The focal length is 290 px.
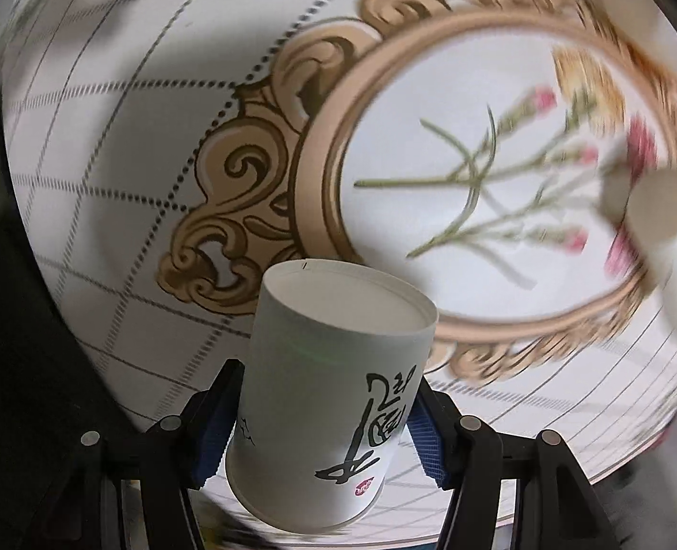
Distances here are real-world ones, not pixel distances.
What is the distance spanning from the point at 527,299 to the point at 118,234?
0.167 m

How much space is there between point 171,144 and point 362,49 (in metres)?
0.068

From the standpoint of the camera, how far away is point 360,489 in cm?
8.4

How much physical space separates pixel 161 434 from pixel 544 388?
0.171 metres

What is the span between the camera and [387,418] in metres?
0.078

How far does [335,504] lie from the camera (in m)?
0.081

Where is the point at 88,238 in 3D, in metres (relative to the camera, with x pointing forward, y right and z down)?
(0.096, -0.111, -0.018)

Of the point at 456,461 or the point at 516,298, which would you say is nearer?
the point at 456,461

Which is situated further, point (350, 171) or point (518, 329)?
point (518, 329)

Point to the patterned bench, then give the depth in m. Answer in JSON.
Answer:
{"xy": [130, 132], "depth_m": 0.076}

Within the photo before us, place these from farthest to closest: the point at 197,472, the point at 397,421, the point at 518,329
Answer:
the point at 518,329
the point at 397,421
the point at 197,472

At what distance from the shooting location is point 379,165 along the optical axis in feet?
0.275

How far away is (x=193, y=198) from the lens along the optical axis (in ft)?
0.296

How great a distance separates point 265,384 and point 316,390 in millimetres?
16

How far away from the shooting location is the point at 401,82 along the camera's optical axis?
0.072 metres

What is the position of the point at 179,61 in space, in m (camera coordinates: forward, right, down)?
(0.066, -0.049, -0.070)

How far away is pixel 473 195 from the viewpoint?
0.280ft

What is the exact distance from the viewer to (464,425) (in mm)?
74

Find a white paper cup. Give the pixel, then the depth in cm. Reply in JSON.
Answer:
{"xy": [328, 394], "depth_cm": 7.0}
